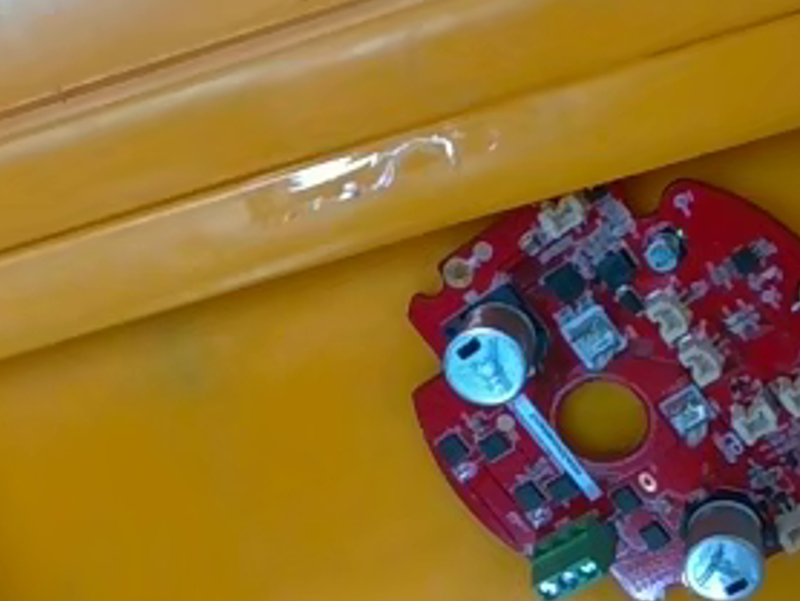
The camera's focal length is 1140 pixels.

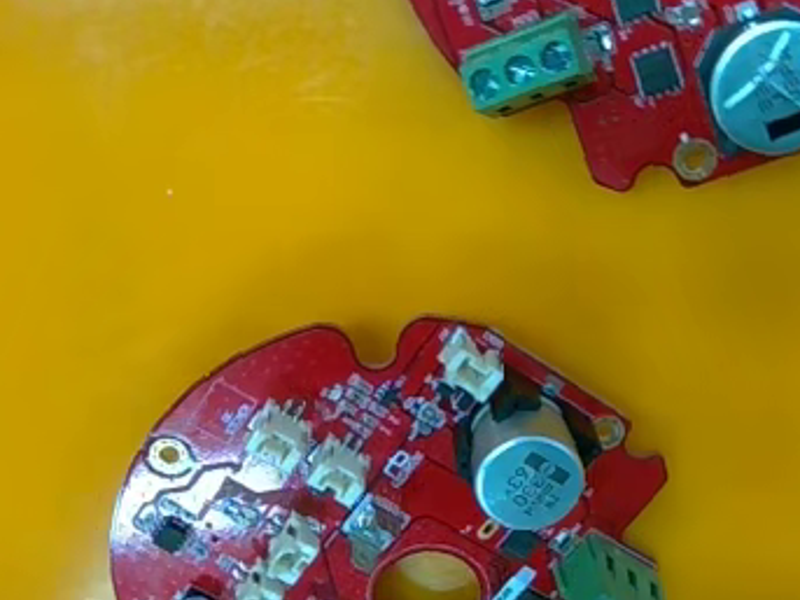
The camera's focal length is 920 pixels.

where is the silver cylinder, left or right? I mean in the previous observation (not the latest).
right
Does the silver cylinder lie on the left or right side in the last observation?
right
